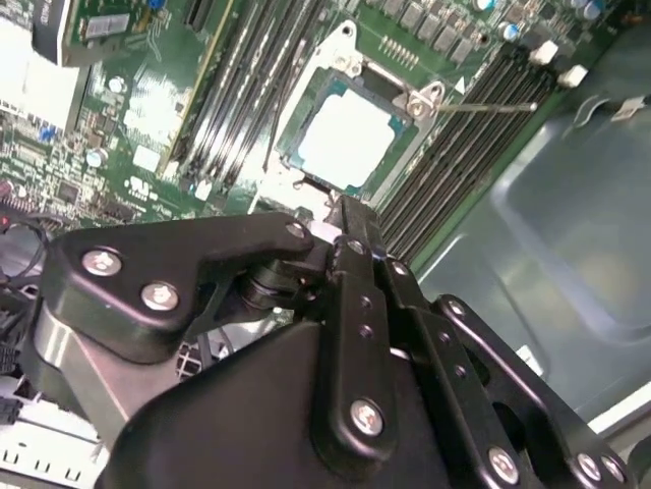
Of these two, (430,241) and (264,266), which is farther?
(430,241)

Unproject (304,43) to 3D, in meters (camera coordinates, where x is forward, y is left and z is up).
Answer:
(0.204, 0.010, 0.101)

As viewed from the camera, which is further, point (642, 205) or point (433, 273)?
point (433, 273)

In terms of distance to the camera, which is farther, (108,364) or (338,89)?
(338,89)

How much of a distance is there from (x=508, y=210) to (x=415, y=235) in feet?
0.19

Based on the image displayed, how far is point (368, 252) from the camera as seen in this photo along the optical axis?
12.6 centimetres

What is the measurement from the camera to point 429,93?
0.22m

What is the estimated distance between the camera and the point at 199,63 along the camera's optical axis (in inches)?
8.26

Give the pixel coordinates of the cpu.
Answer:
(346, 138)

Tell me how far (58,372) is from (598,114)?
241 millimetres

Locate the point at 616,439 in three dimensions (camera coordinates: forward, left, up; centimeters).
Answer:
(12.8, -9.4, -6.3)

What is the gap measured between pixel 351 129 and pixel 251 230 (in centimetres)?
13.6

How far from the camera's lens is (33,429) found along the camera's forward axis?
0.785 ft

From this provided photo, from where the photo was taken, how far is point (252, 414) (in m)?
0.06

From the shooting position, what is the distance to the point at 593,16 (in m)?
0.19

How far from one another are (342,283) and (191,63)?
171 millimetres

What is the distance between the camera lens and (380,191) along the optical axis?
0.807ft

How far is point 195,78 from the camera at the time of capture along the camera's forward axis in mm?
214
